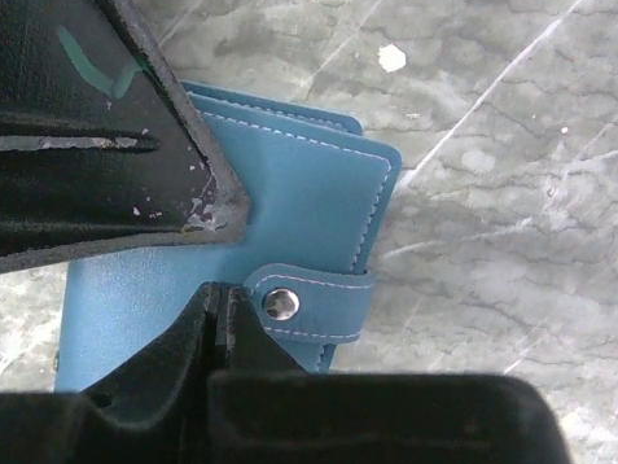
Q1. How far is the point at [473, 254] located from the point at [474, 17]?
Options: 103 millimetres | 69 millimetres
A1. 69 millimetres

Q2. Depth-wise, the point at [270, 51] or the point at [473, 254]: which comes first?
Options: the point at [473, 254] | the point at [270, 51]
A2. the point at [270, 51]

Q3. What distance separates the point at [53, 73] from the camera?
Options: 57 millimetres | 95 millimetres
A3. 95 millimetres

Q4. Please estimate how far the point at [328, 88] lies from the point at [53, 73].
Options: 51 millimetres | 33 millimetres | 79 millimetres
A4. 79 millimetres

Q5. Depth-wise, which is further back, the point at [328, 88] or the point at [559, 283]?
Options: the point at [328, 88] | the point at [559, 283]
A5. the point at [559, 283]

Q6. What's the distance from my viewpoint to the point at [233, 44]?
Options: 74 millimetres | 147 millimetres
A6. 147 millimetres

